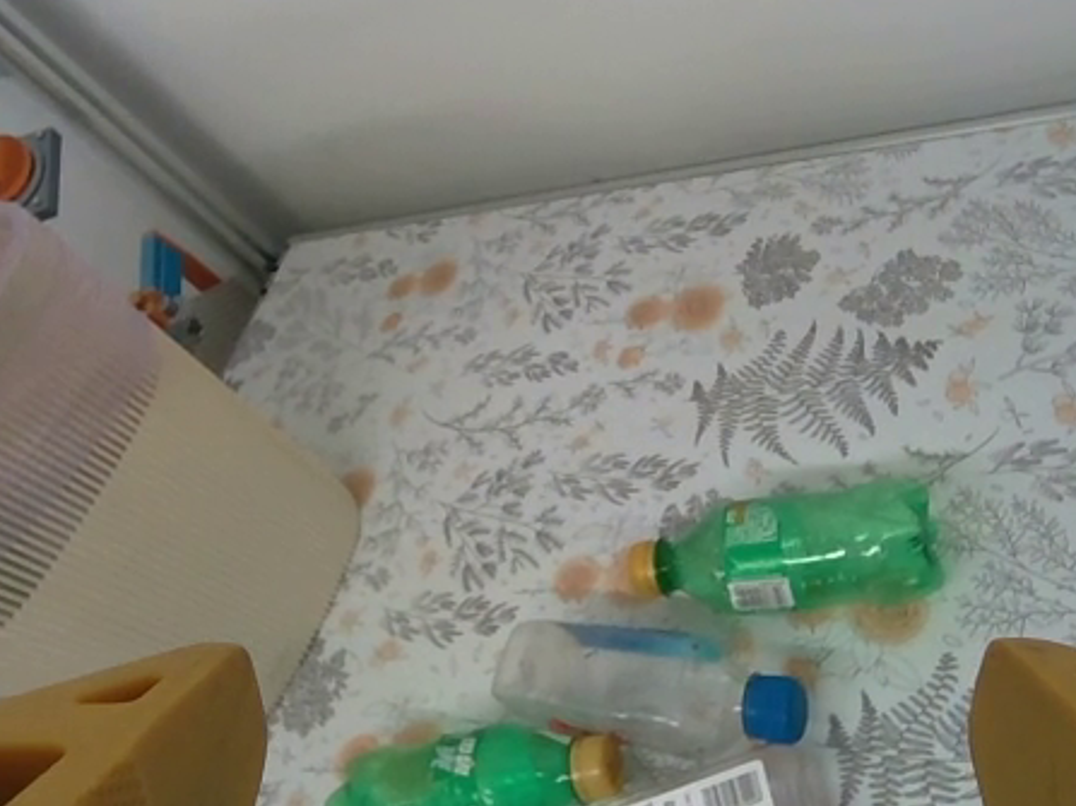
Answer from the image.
What width must the gripper clear to close on the blue cap seen at (771, 696)? Answer: Probably around 3.1 centimetres.
How broad is the white-labelled bottle seen at (653, 686)? Answer: Approximately 5.5 centimetres.
Could you tell me how far apart the white-labelled bottle seen at (653, 686) and the green bottle seen at (468, 795) really are? Answer: Straight line: 10.6 centimetres.
